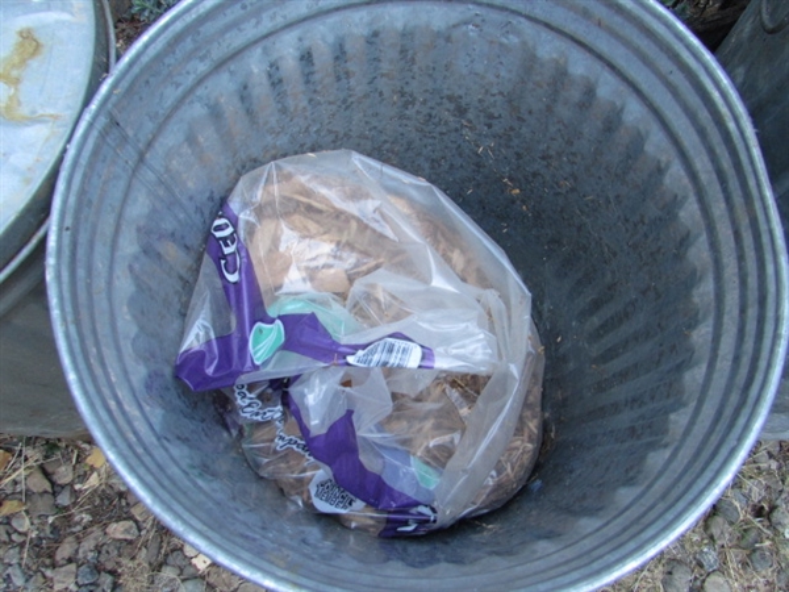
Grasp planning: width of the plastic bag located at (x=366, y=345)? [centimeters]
About 39.0 centimeters.
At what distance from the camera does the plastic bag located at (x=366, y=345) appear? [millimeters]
Somewhere near 961 millimeters.
